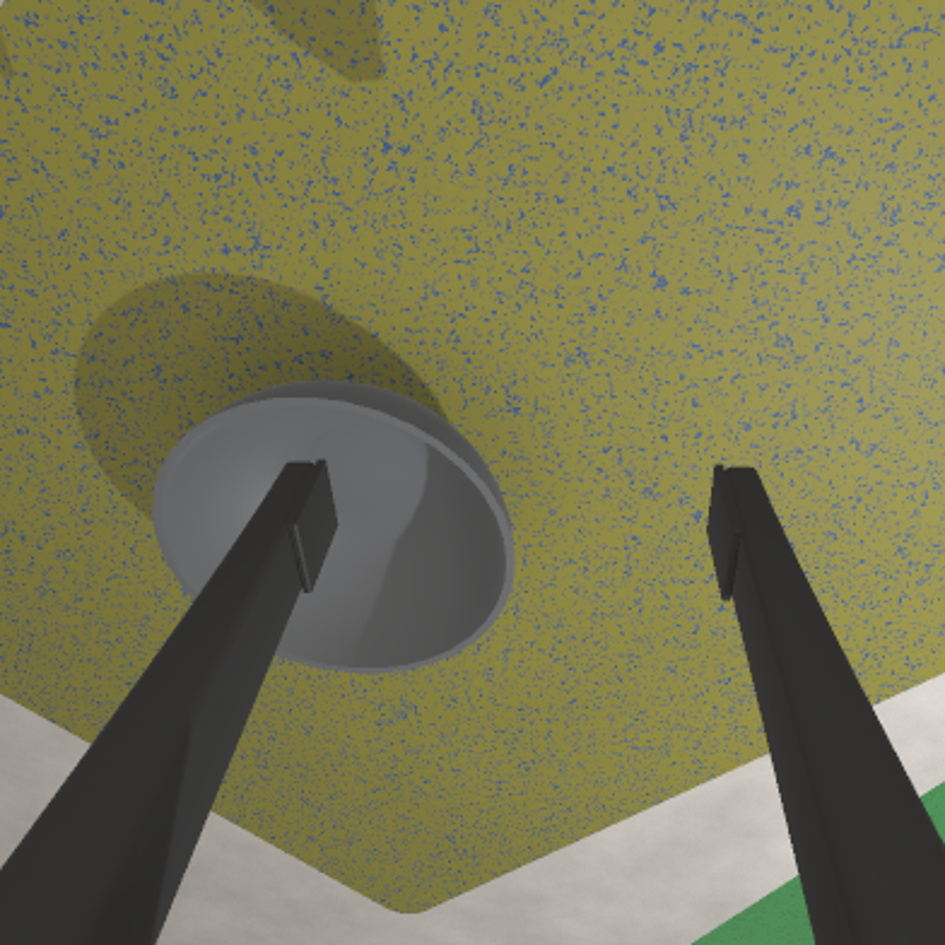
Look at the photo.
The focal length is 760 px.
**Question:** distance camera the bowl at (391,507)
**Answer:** about 0.31 m

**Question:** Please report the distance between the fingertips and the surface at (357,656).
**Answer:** about 0.18 m

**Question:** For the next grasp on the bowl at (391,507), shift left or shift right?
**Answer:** left

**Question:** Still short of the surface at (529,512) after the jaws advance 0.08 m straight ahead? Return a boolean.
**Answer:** true

